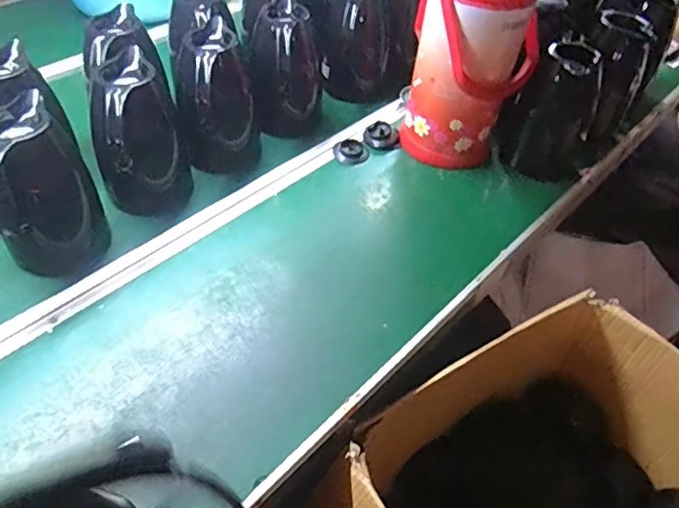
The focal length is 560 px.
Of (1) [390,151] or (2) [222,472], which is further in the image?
(1) [390,151]

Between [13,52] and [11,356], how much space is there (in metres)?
0.39

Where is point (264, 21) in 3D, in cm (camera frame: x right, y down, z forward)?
(-11.7, -36.0, 86.3)

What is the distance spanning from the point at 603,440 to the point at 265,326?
0.56m

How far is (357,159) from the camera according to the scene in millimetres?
919

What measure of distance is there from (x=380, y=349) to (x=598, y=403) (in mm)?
405

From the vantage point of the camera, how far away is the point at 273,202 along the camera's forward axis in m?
0.84

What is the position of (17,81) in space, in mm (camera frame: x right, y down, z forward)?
(-394, -211, 682)

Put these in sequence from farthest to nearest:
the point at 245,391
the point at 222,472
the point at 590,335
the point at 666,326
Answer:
1. the point at 666,326
2. the point at 590,335
3. the point at 245,391
4. the point at 222,472

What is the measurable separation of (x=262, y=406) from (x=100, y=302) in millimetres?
252

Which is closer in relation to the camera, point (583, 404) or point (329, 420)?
point (329, 420)

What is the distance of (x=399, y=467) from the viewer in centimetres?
84.6

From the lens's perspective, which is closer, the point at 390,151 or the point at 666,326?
the point at 390,151

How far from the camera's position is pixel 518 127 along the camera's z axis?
90.5 cm

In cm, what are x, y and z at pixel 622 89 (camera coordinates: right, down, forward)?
(47.4, -27.7, 93.5)

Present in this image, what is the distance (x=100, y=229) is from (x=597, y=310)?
27.77 inches

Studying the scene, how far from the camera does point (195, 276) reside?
2.410 ft

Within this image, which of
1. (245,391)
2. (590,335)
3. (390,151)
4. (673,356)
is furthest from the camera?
(390,151)

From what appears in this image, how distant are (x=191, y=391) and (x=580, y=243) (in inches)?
38.38

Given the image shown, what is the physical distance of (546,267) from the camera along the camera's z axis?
4.204 feet

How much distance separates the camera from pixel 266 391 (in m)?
0.64

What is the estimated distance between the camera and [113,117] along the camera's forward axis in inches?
27.27

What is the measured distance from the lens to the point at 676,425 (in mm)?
780
